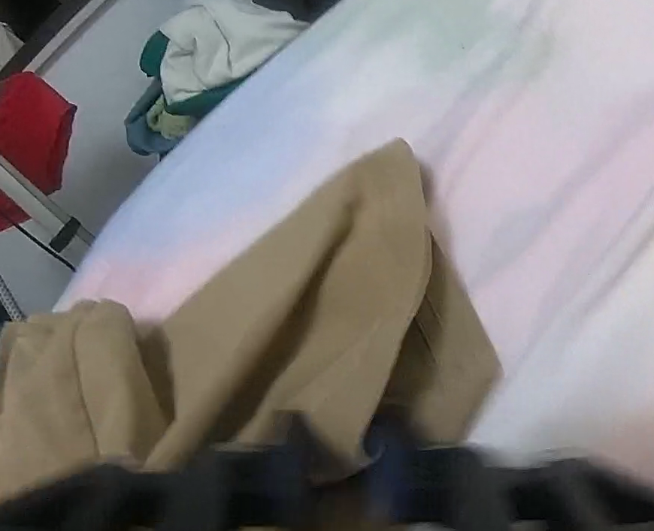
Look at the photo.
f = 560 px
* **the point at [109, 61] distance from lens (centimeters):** 136.9
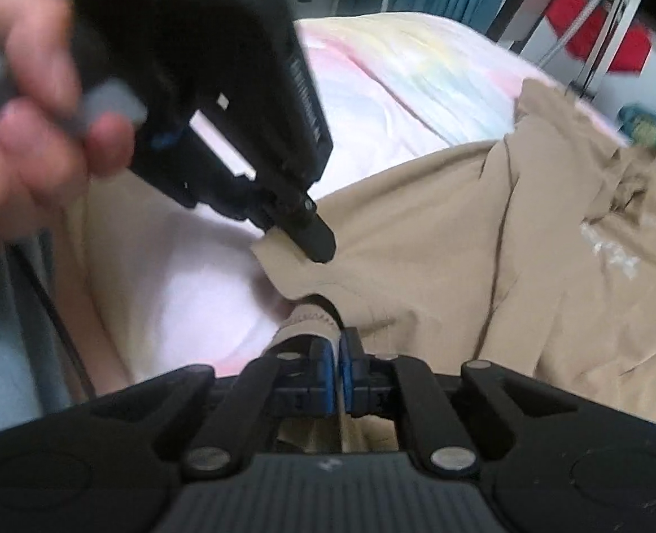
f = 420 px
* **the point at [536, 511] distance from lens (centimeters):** 4.6
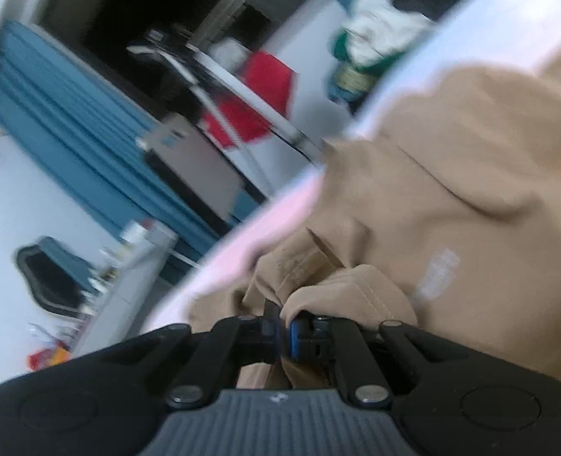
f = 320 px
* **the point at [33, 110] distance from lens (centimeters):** 153.0
